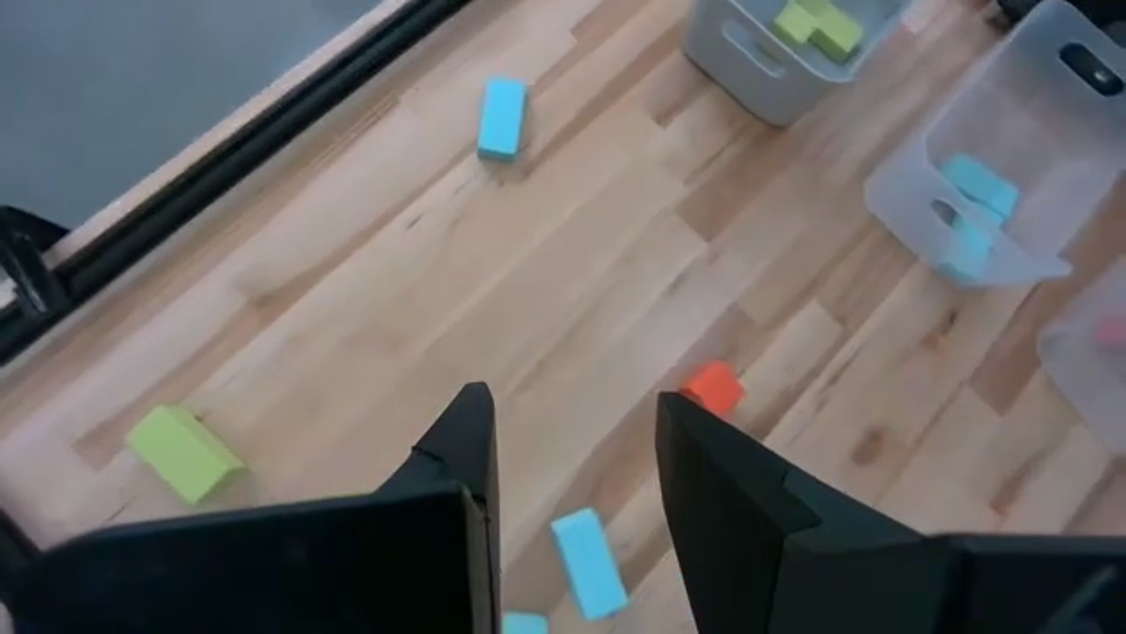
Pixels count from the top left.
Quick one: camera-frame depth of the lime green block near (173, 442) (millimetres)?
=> 343
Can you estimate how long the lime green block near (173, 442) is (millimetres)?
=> 59
